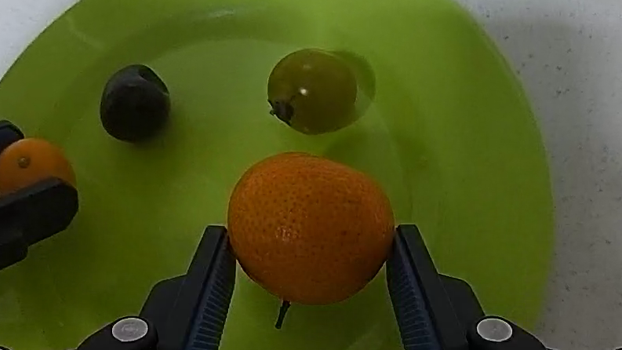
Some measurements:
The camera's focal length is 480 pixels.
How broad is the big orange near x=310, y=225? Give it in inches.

Around 1.5in

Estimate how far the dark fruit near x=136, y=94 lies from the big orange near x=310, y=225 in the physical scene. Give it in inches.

Around 3.5in

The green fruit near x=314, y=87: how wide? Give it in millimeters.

Around 28mm

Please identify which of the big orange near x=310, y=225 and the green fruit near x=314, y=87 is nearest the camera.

The big orange

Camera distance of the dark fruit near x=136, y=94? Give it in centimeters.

Around 15.7cm

